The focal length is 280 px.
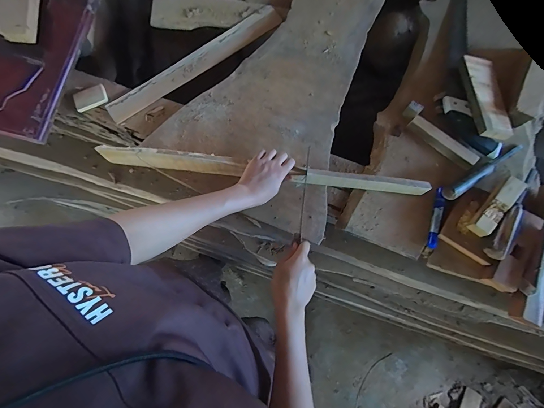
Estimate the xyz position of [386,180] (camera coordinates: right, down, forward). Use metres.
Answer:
(0.235, -0.048, 0.582)

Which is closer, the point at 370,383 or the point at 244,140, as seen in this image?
the point at 244,140

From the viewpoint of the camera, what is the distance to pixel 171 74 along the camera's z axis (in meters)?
0.728

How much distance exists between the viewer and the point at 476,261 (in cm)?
57.2

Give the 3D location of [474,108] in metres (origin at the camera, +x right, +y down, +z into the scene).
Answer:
(0.454, -0.213, 0.636)

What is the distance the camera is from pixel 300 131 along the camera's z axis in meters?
0.656

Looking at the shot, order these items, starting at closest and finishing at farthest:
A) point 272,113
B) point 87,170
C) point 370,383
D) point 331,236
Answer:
point 272,113 → point 331,236 → point 87,170 → point 370,383

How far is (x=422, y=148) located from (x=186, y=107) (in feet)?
1.848

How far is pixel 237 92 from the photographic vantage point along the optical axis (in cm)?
68.9

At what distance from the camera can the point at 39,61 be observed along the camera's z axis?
26.69 inches

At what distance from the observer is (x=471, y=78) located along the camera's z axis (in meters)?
0.649

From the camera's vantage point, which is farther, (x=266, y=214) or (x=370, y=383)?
(x=370, y=383)

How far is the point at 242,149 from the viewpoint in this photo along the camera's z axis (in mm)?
648

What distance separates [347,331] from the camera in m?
1.331

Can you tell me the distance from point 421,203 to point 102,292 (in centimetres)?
59.9

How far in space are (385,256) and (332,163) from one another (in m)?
0.278

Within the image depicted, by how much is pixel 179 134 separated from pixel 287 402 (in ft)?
1.854

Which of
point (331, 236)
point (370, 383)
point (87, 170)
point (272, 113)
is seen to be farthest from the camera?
point (370, 383)

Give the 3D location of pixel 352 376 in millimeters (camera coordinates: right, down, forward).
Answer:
(365, 781, 1290)

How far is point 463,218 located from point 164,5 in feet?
2.938

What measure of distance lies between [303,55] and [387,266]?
1.858 feet

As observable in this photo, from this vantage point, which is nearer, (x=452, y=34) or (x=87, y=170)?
(x=452, y=34)

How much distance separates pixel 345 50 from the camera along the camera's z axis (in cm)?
70.0
